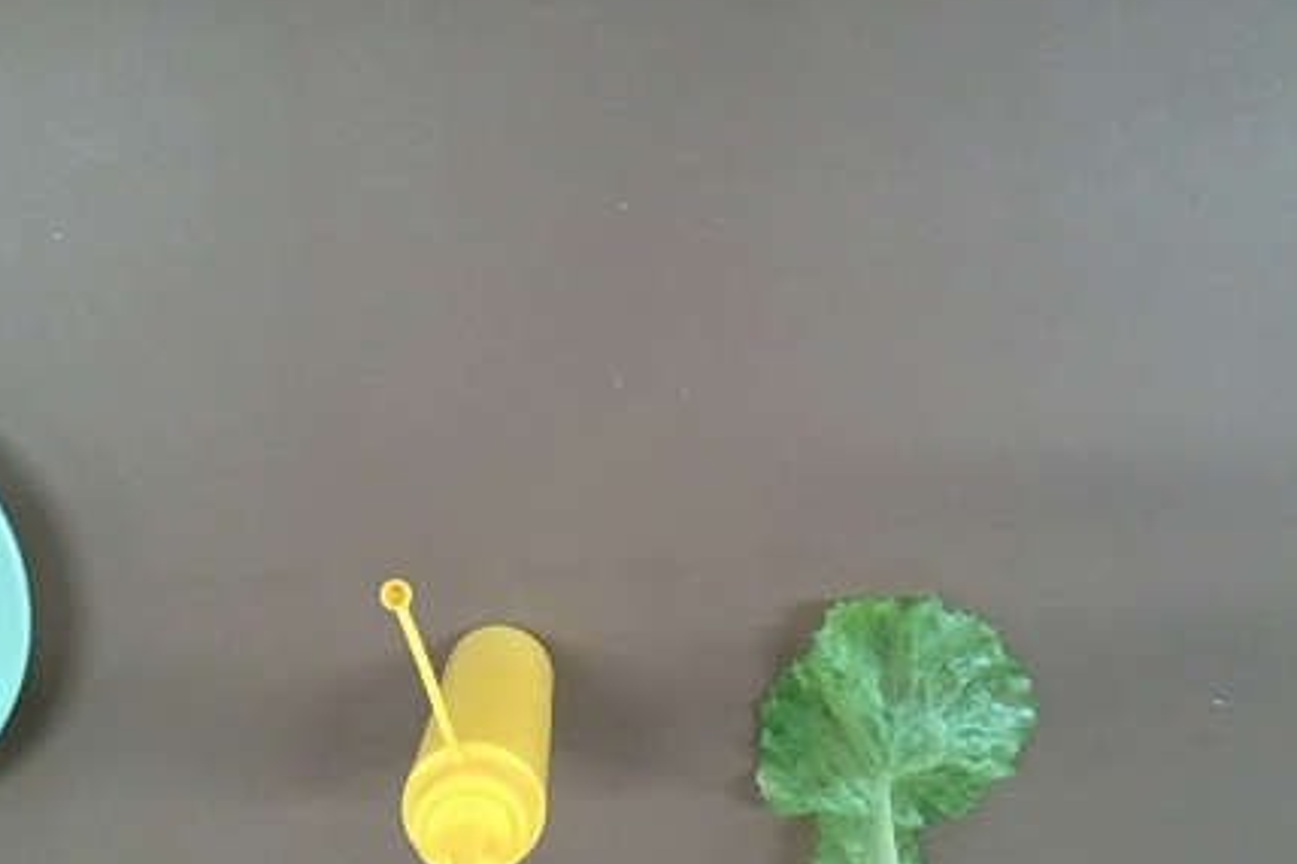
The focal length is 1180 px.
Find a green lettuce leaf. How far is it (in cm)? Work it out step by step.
Location: (901, 713)
Opposite edges: (773, 691), (976, 800)
Size in the image = √((976 − 773)² + (800 − 691)²) = 230 px
Actual size ≈ 10.1 cm
Distance = focal length × actual size ÷ size in the image = 1180 × 10.1 ÷ 230 = 51.8 cm
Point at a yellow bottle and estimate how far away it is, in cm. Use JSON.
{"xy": [477, 786], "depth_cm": 37.3}
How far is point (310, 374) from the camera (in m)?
0.50
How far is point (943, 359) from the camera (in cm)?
49.5
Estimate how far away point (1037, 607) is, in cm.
51.3
